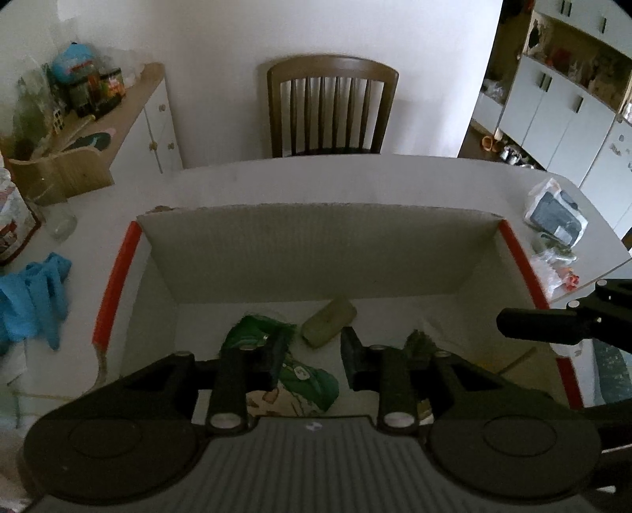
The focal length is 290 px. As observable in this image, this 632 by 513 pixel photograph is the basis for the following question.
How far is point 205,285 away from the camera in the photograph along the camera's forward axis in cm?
23.1

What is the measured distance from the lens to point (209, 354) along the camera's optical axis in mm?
223

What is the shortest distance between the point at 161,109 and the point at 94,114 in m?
0.231

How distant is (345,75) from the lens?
813 millimetres

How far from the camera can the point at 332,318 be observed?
0.237 m

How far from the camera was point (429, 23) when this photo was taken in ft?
2.467

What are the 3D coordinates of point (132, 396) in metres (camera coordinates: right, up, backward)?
(-0.047, -0.035, -0.061)

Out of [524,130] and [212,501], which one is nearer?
[212,501]

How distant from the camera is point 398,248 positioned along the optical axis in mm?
216

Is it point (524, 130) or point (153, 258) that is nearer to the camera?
point (153, 258)

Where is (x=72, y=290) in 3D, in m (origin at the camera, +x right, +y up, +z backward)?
(-0.266, -0.031, -0.247)

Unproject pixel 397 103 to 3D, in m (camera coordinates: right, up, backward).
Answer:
(0.336, 0.633, -1.018)

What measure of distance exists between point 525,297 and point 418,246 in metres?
0.091

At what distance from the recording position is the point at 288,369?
7.26 inches

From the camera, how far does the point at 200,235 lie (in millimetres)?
192

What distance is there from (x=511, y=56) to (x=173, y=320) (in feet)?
10.366

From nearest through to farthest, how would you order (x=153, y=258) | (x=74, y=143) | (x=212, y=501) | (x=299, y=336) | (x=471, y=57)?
1. (x=212, y=501)
2. (x=153, y=258)
3. (x=299, y=336)
4. (x=74, y=143)
5. (x=471, y=57)

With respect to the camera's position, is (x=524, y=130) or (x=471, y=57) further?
(x=524, y=130)

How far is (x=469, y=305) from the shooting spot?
0.245 m

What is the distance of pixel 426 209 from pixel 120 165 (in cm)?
48.6

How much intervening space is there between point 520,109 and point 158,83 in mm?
2549

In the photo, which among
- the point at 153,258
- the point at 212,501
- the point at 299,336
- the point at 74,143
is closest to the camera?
the point at 212,501

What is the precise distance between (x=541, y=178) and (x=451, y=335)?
0.483m
